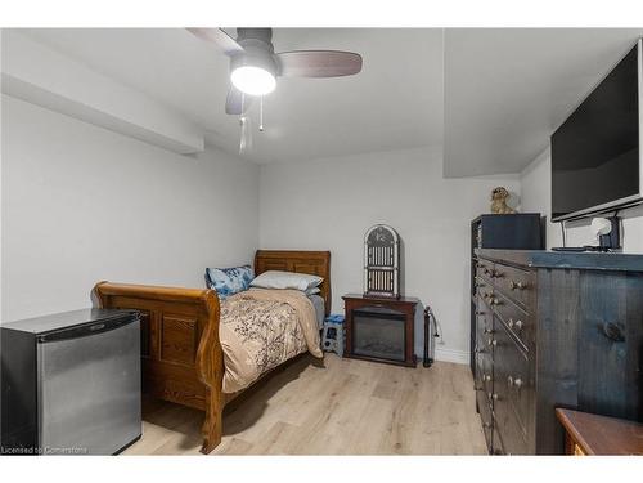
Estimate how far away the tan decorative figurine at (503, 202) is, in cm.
281.8
